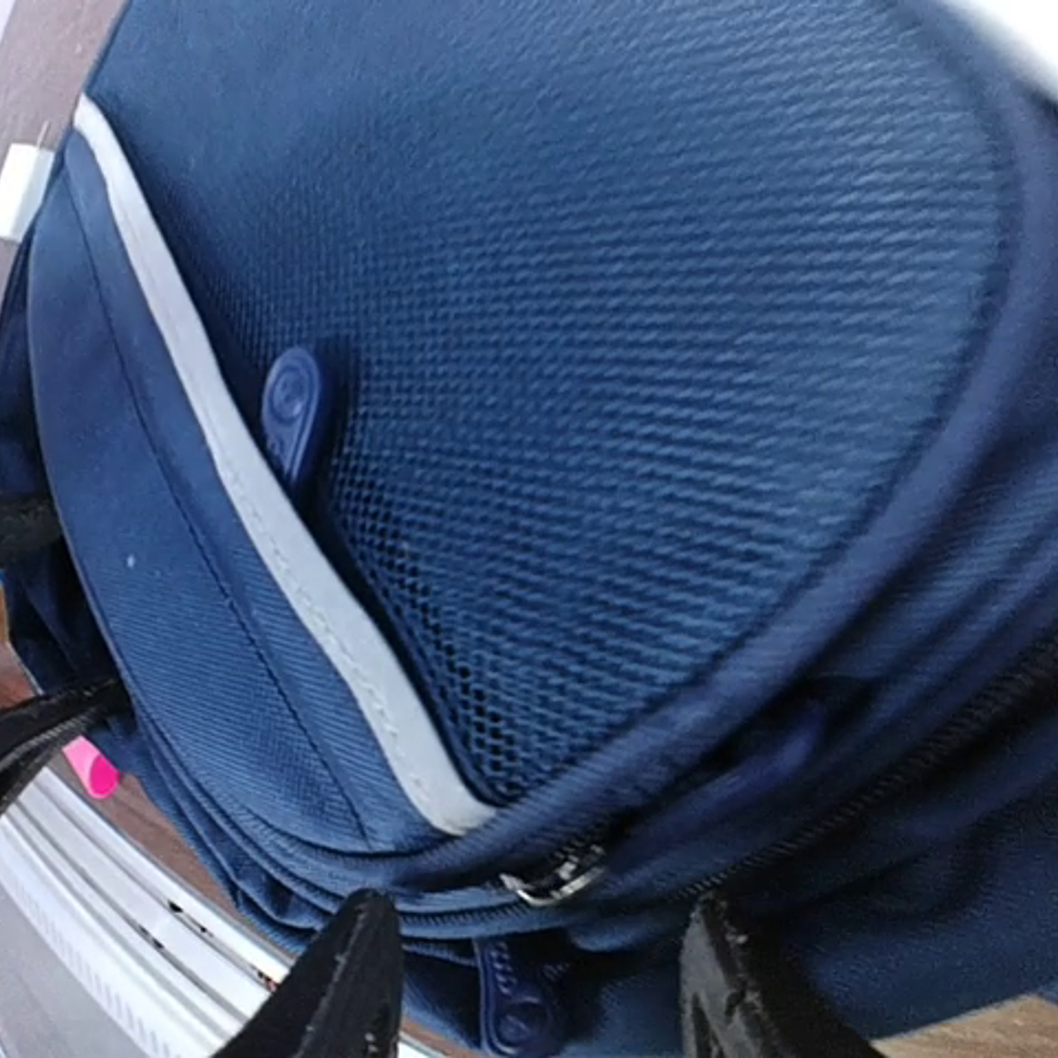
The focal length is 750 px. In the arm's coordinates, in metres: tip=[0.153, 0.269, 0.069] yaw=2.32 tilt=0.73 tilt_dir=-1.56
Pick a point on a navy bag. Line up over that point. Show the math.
Navy bag: at (627, 450)
Where the gripper would land: (539, 924)
Error right in the image ≈ 0.019 m
Error up in the image ≈ 0.062 m
Image right, in the arm's axes = (cos(yaw), sin(yaw)) = (cos(2.32), sin(2.32)) = (-0.681, 0.732)
Image up, in the arm's axes = (-sin(yaw), cos(yaw)) = (-0.732, -0.681)
Move = error right × image right + error up × image up = 0.019 × (-0.681, 0.732) + 0.062 × (-0.732, -0.681) = (-0.058, -0.028) m
Target = tip + move = (0.153, 0.269) + (-0.058, -0.028) = (0.095, 0.241) m
Distance to move = √((-0.058)² + (-0.028)²) = 0.064 m
Lined up before moving (within 0.02 m)? 0.064 ≥ 0.02, so no
